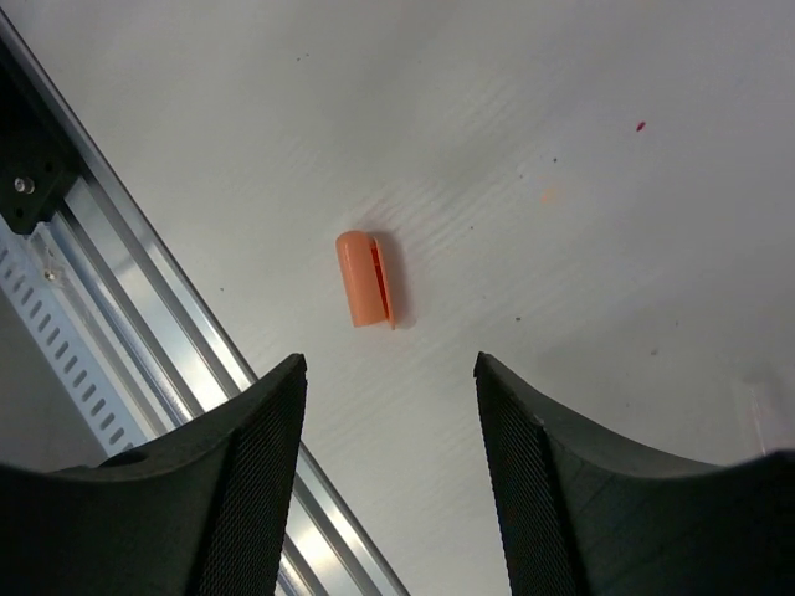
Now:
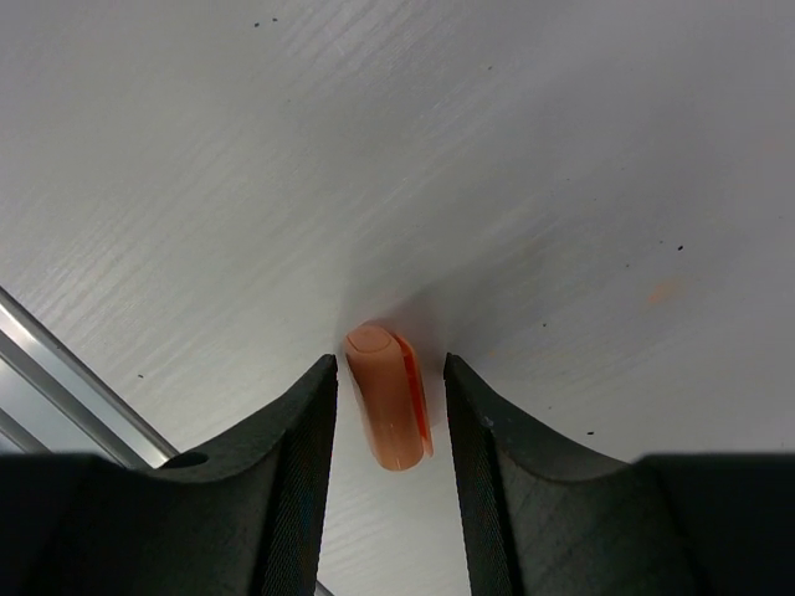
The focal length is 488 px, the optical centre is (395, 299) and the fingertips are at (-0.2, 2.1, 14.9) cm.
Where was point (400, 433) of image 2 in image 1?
[364, 301]
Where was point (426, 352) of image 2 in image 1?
[387, 244]
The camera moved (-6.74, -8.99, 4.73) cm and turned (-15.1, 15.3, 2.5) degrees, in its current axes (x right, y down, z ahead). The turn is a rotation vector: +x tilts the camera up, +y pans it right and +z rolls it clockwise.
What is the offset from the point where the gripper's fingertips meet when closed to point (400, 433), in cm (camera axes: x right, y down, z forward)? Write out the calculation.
Match in image 1: (364, 301)
Lens distortion: small
Without the rotation = (364, 301) rotated by (15.1, -15.3, -2.5) degrees = (220, 170)
Disparity in y = 170 - 433 = -263 px
Pixels from centre = 170 - 299 = -129 px
Depth = (focal length * move down - pixels from centre * move ahead) / disparity = (488 * (-8.99) - (-129) * 4.73) / (-263) = (-4387.12 - (-610.17)) / (-263) = -3776.95 / (-263) = 14.4 cm
Right of the camera = (x - centre x) * depth / focal length = (400 - 395) * 14.4 / 488 = 0.1 cm
Down from the camera = (y - centre y) * depth / focal length = (433 - 299) * 14.4 / 488 = 4.0 cm
From the fingertips = (right, down, depth) - fingertips = (0.1, 4.0, 14.4) - (-0.2, 2.1, 14.9) = (0.3, 1.9, -0.5) cm
Would the fingertips close on that exact spot? yes
